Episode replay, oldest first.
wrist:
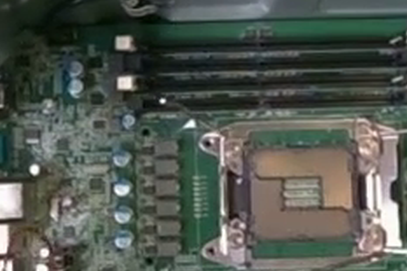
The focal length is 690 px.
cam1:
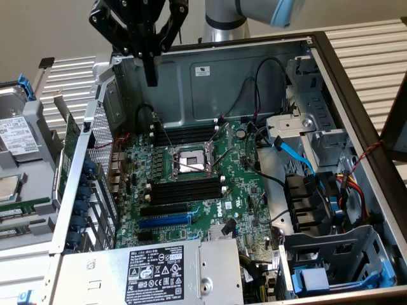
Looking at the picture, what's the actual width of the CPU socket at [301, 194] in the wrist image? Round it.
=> Approximately 9 cm
